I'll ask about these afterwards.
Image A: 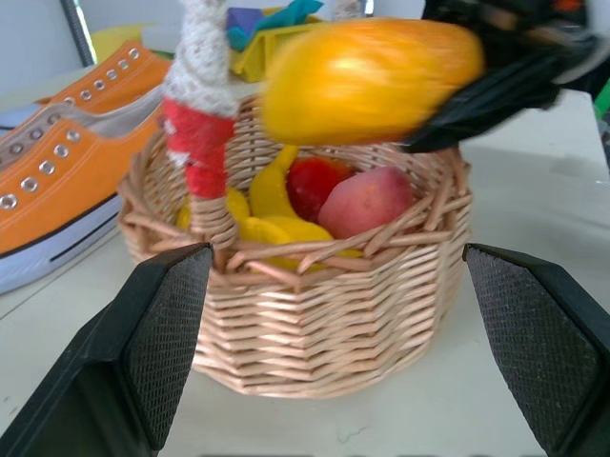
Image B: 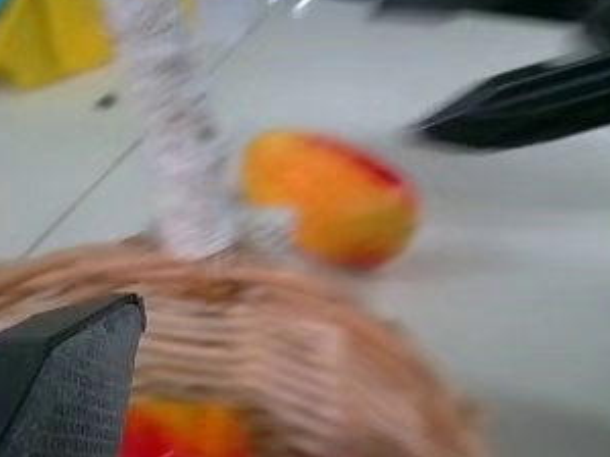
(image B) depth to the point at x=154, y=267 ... 0.232 m
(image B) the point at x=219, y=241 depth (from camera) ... 0.225 m
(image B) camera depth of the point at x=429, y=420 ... 0.183 m
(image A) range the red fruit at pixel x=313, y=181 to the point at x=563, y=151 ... 0.333 m
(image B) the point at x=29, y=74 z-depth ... 0.546 m
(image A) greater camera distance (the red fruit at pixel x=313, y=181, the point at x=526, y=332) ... the red fruit at pixel x=313, y=181
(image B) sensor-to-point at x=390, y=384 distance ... 0.198 m
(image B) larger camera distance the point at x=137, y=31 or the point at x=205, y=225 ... the point at x=205, y=225
